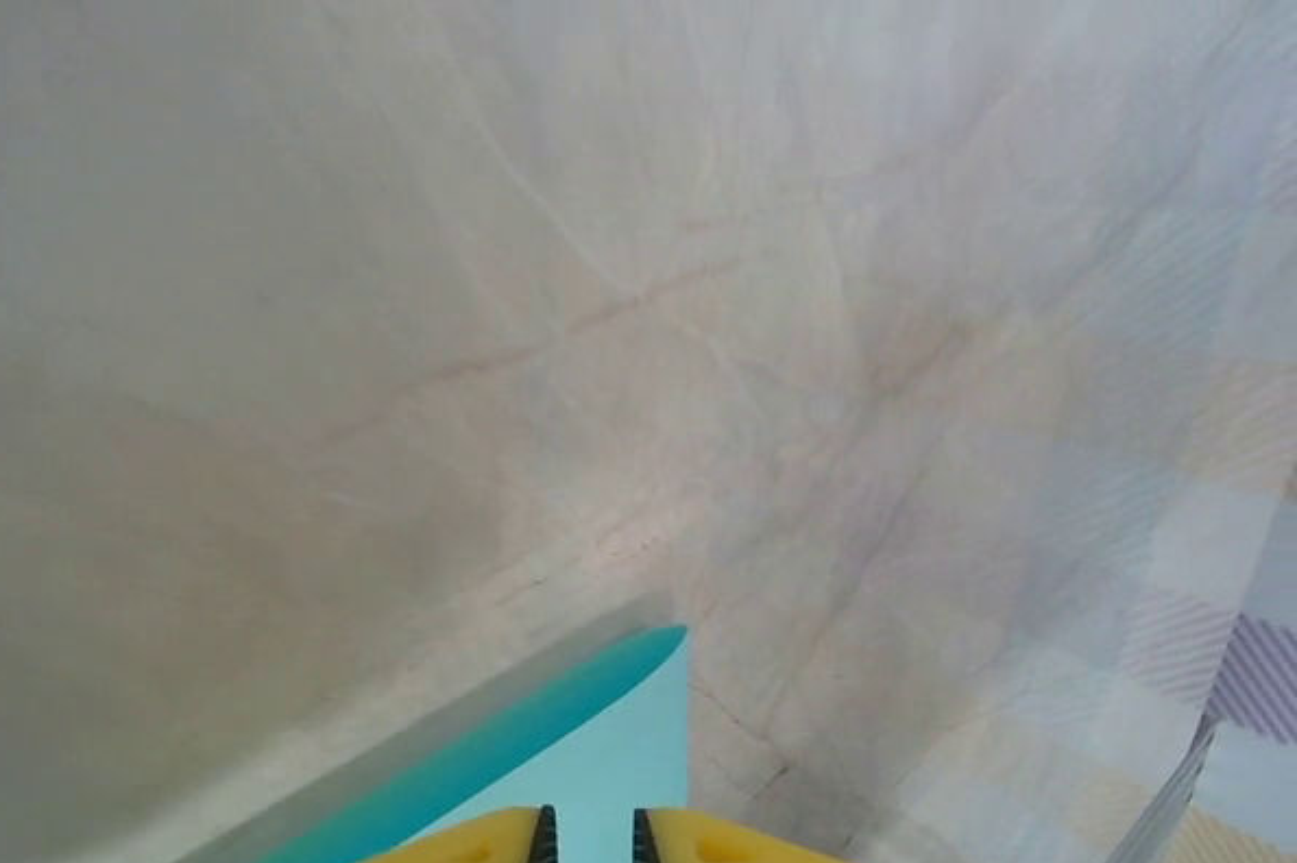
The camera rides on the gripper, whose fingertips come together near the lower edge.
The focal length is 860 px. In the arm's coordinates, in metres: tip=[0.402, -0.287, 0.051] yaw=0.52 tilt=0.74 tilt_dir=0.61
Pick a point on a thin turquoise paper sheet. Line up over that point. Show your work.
Thin turquoise paper sheet: pixel (591, 746)
Where the gripper would land: (442, 730)
Error right in the image ≈ 0.025 m
Error up in the image ≈ -0.014 m
Image right, in the arm's axes = (cos(yaw), sin(yaw)) = (cos(0.52), sin(0.52)) = (0.868, 0.497)
Image up, in the arm's axes = (-sin(yaw), cos(yaw)) = (-0.497, 0.868)
Move = error right × image right + error up × image up = 0.025 × (0.868, 0.497) + (-0.014) × (-0.497, 0.868) = (0.029, 0.000) m
New position = tip + move = (0.402, -0.287) + (0.029, 0.000) = (0.431, -0.287) m
Length of the move = √(0.029² + 0.000²) = 0.029 m
Lined up before the move (within 0.02 m)? 0.029 ≥ 0.02, so no
